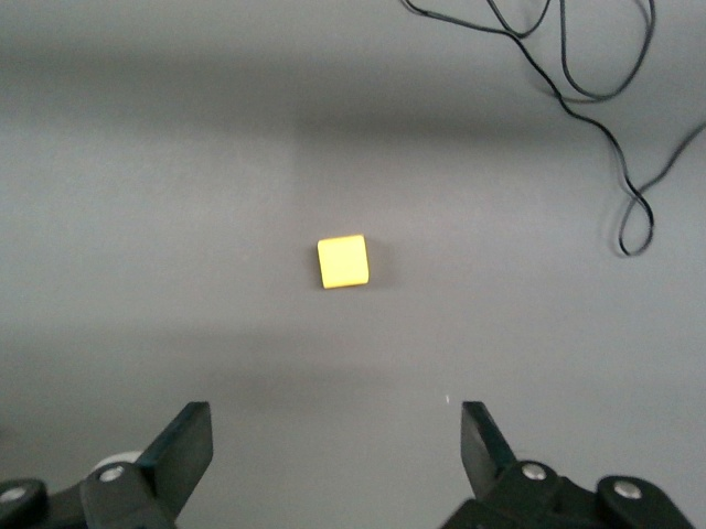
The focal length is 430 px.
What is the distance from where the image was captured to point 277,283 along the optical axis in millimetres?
518

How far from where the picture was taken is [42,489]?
10.1 cm

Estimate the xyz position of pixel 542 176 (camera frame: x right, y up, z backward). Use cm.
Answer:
(21.8, 10.5, -49.8)

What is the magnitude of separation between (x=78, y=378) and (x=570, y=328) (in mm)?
615

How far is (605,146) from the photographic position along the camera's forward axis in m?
0.493

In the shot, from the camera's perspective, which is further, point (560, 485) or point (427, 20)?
point (427, 20)

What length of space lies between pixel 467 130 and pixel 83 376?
562 millimetres

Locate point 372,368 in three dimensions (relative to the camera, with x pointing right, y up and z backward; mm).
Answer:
(20, -126, -524)

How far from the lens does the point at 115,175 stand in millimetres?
513

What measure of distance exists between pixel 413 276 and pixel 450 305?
0.058 meters

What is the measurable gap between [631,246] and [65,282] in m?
0.690

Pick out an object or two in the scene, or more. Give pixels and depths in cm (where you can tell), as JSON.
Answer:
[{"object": "yellow block", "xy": [343, 261], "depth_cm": 46.9}, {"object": "grey worktop", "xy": [167, 164], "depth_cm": 51.0}, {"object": "black cable", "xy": [596, 98]}]

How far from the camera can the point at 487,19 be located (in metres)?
0.486

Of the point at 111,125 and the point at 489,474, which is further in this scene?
the point at 111,125

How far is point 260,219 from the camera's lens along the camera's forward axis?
512 millimetres

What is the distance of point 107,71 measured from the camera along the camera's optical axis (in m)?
0.503

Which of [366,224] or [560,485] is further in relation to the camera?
[366,224]

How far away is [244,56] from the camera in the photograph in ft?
1.630
